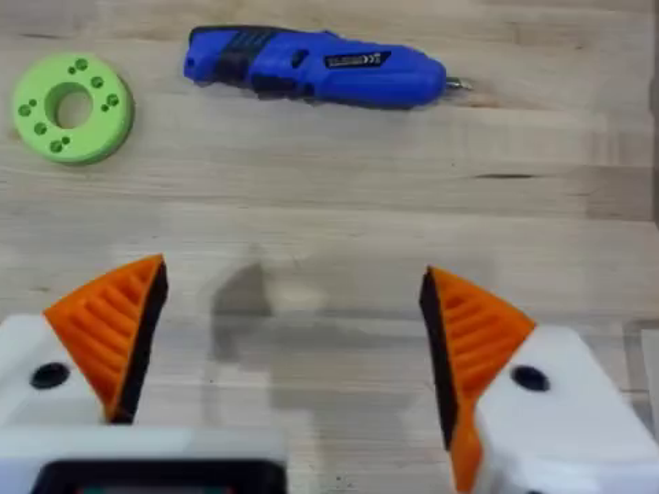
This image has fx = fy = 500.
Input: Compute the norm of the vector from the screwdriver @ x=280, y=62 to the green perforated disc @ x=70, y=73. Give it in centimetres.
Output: Best guess: 16.9 centimetres.
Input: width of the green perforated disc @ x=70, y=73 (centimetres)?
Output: 9.2 centimetres, roughly.
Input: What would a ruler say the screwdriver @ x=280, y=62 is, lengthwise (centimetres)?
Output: I'd guess 23.3 centimetres.
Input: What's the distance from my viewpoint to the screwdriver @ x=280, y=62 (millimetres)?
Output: About 386 millimetres from the camera.
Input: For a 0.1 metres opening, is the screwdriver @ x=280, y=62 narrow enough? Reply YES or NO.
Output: YES
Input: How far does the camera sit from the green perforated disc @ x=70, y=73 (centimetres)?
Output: It's about 40.3 centimetres away.
